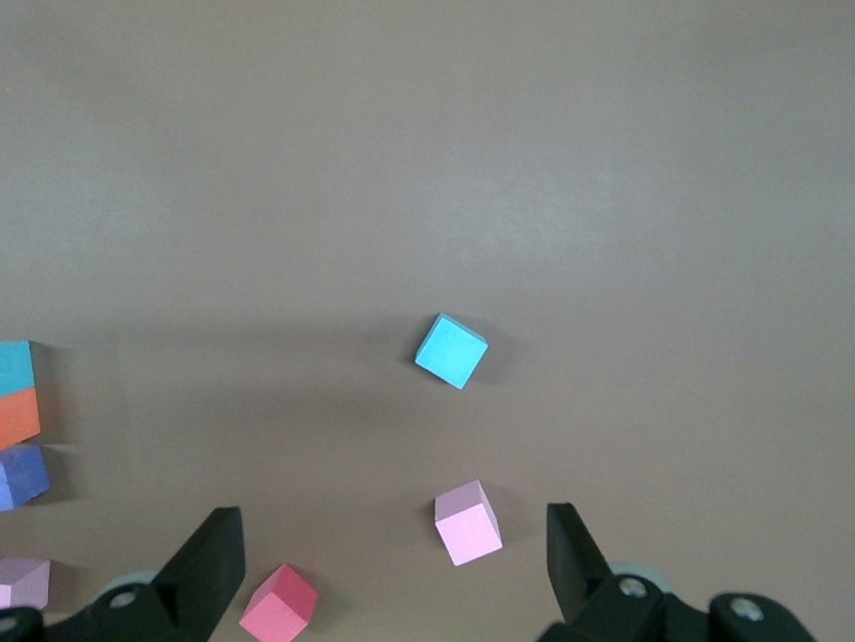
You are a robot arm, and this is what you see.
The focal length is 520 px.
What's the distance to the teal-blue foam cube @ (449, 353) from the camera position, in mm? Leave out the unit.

569

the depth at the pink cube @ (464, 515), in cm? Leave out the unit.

58.6

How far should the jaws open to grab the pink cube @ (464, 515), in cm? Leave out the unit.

6.4

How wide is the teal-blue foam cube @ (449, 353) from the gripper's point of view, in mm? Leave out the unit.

63

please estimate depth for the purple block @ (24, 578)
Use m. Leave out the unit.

0.620

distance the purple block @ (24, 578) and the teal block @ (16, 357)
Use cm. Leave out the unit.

26.7

